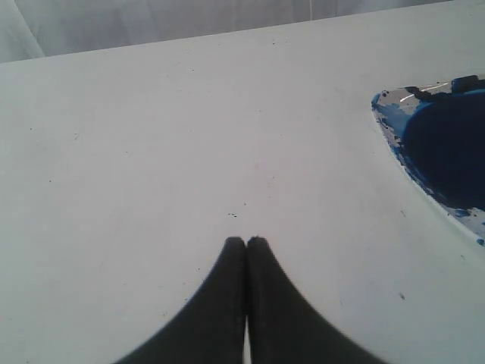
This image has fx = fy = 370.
The gap between the jaw tips and the dark navy paint pool at [451, 148] is about 28.0 cm.
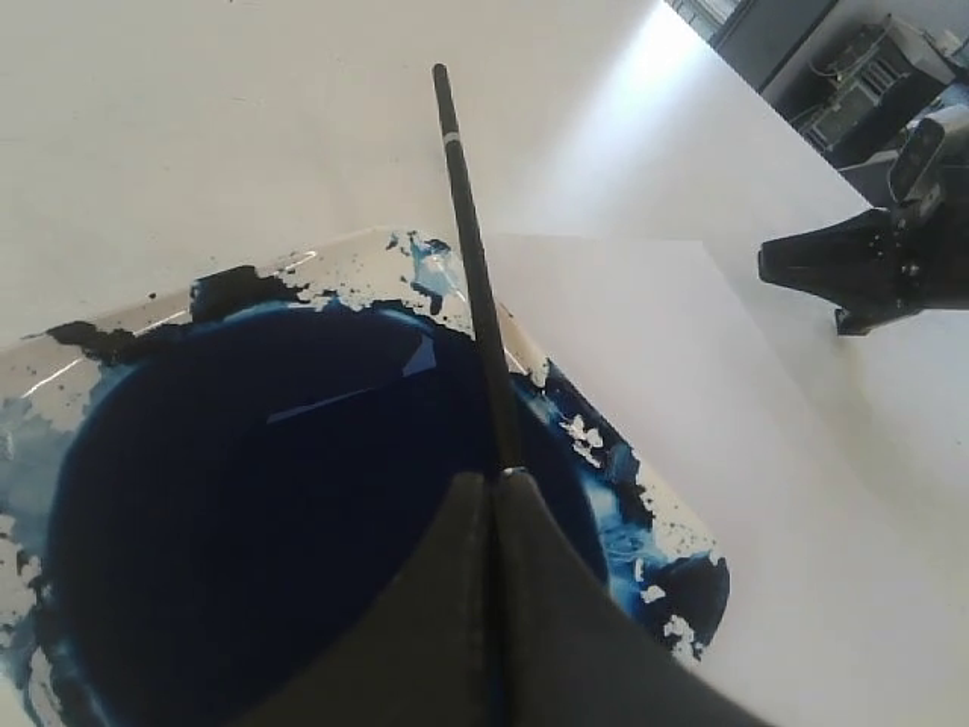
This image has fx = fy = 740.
The gap between the jaw tips and the brush at [471, 244] is about 28.5 cm.
